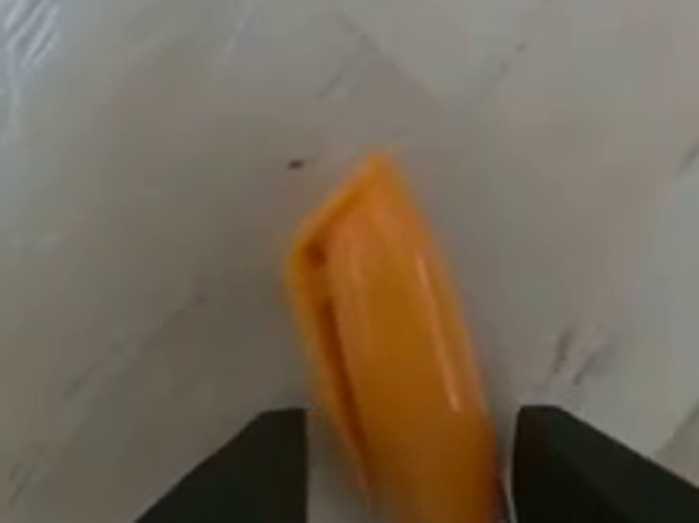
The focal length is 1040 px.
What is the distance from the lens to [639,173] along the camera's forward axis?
9.5 centimetres

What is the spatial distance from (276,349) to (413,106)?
25 mm

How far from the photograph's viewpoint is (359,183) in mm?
90

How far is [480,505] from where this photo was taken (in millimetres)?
93

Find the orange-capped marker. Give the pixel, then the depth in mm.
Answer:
(394, 361), 89 mm

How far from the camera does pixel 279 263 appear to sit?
0.091 m

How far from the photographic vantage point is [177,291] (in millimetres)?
91

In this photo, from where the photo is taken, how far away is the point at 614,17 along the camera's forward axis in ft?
0.307

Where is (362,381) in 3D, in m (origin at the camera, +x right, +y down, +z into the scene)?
(0.001, 0.010, 0.090)

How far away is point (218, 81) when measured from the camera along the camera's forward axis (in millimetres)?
89

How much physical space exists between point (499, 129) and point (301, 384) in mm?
29

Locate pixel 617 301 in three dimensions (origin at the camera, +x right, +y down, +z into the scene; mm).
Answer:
(25, 4, 96)

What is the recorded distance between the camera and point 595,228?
0.095 meters

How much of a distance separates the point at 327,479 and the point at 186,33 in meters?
0.042

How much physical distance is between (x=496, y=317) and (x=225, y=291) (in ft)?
0.081
